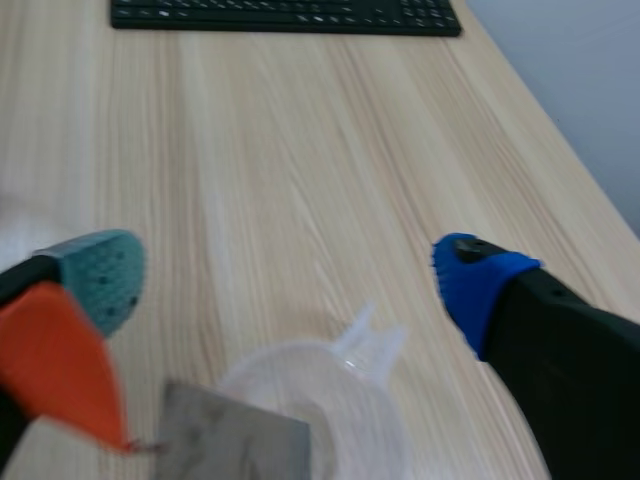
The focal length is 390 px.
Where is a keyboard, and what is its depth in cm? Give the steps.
Position in the image: (378, 17)
Edge pixels: (111, 18), (457, 18)
Span in pixels = 457 - 111 = 346 px
Physical span: about 40.3 cm
Distance from the camera = focal length * physical span / span in pixels = 390 * 40.3 / 346 = 45.4 cm
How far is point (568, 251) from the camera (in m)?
0.350
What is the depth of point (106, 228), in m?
0.289
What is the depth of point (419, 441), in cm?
25.1
